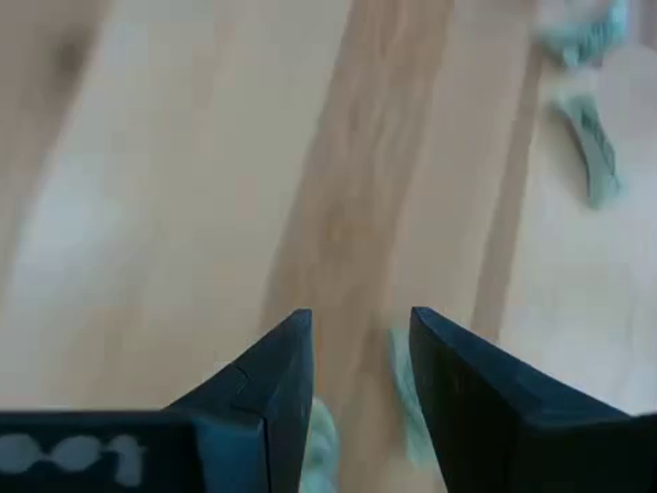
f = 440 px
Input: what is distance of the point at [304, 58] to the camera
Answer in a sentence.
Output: The depth of the point at [304, 58] is 18.6 cm.
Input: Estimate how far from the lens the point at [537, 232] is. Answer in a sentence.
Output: The distance between the lens and the point at [537, 232] is 21.1 cm.
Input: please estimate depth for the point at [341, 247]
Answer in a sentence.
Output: Along the camera's viewing axis, the point at [341, 247] is 18.3 cm out.
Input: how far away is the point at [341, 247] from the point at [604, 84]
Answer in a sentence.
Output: Measured in 3D, the distance from the point at [604, 84] to the point at [341, 247] is 16.9 cm.
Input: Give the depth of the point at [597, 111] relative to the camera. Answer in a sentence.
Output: The z-distance from the camera to the point at [597, 111] is 22.8 cm.
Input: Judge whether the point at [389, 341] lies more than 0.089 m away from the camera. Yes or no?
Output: yes
